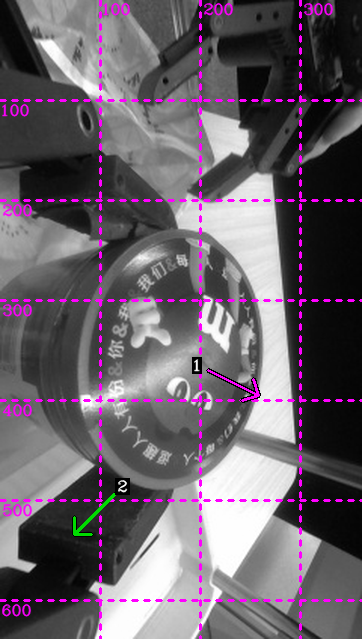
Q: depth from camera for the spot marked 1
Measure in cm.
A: 48.2 centimeters
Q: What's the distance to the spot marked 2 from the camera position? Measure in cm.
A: 7.0 centimeters
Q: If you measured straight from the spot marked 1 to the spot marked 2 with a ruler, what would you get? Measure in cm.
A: 43.9 centimeters
